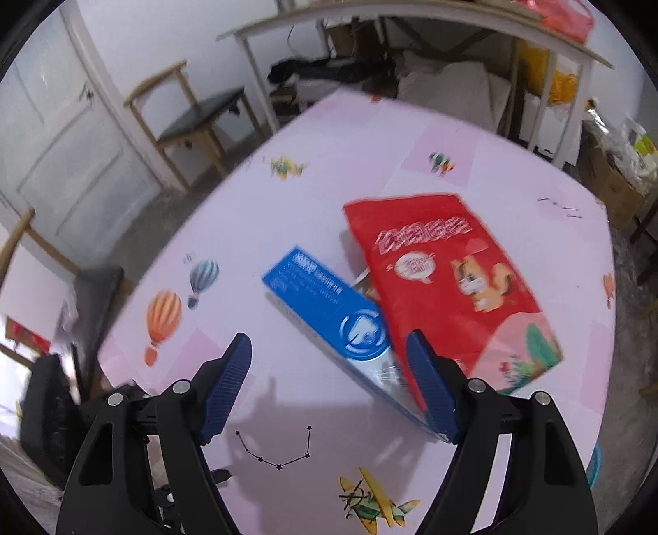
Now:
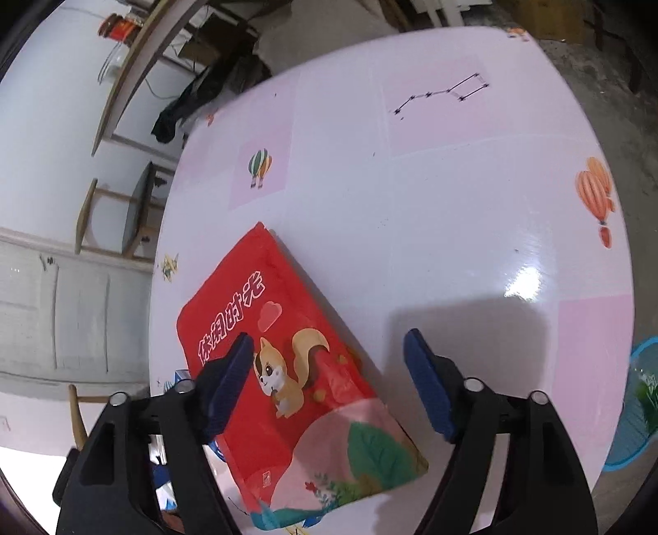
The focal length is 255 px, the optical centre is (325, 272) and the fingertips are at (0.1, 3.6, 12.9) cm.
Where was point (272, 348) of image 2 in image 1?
[476, 265]
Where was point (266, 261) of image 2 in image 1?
[468, 216]
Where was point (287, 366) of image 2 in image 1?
[489, 279]
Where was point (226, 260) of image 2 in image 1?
[426, 197]
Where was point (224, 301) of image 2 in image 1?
[424, 218]
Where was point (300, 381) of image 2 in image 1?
[501, 290]
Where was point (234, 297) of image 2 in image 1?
[438, 221]
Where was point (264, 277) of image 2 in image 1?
[468, 224]
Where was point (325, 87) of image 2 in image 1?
[497, 155]
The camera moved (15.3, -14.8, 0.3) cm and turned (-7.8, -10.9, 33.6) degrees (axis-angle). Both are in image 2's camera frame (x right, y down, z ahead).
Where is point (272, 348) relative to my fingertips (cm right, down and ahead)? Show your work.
Same point in image 1: (476, 265)
Lens distortion: too large to triangulate
Estimated depth ≈ 14.4 cm
Right of the camera ≈ -3.2 cm
Down from the camera ≈ 4.5 cm
From the fingertips = (right, down, depth) - fingertips = (-3.2, 4.5, 14.4) - (0.1, 3.6, 12.9) = (-3.3, 0.9, 1.5) cm
Between the fingers? maybe
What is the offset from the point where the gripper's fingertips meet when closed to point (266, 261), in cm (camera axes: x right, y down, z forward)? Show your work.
Same point in image 1: (468, 216)
Lens distortion: too large to triangulate
Estimated depth ≈ 17.0 cm
Right of the camera = (x - centre x) × depth / focal length = (266 - 325) × 17.0 / 255 = -3.9 cm
Down from the camera = (y - centre y) × depth / focal length = (261 - 272) × 17.0 / 255 = -0.7 cm
From the fingertips = (right, down, depth) - fingertips = (-3.9, -0.7, 17.0) - (0.1, 3.6, 12.9) = (-4.0, -4.3, 4.1) cm
Between the fingers? no
